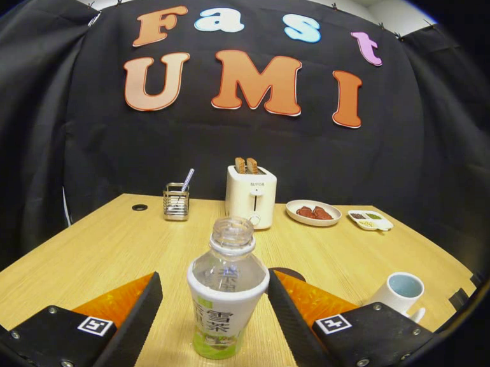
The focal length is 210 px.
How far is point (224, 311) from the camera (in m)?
0.123
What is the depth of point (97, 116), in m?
0.772
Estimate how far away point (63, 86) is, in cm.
67.1
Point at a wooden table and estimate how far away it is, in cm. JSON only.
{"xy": [108, 251], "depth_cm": 40.4}
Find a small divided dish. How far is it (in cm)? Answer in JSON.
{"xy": [371, 220], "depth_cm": 58.1}
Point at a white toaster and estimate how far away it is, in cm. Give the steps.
Location: (252, 197)
Endpoints: (226, 191), (274, 196)
Size in the image = sqrt((274 - 226)^2 + (196 - 191)^2) = 48 px
True size ≈ 12.9 cm
Distance from the camera = focal length * true size / size in the image = 210 * 12.9 / 48 = 56.4 cm
